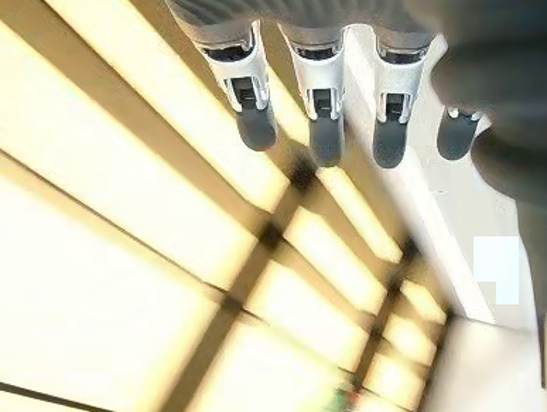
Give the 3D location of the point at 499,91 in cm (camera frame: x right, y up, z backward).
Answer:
(3.0, 1.5, -5.5)

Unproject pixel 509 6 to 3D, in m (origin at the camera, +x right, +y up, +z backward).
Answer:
(0.027, 0.023, -0.050)

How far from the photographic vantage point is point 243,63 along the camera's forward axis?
147mm

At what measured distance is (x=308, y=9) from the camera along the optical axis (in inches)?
3.58

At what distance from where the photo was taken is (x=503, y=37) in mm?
52

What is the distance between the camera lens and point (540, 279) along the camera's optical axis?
0.07 metres

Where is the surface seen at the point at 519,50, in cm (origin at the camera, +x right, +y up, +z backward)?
(3.0, 1.9, -5.2)

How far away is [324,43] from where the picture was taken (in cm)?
13.0

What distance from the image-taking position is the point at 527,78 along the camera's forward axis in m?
0.05

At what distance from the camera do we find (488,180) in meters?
0.07

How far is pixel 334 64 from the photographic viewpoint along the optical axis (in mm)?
156

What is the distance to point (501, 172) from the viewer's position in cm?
6.2
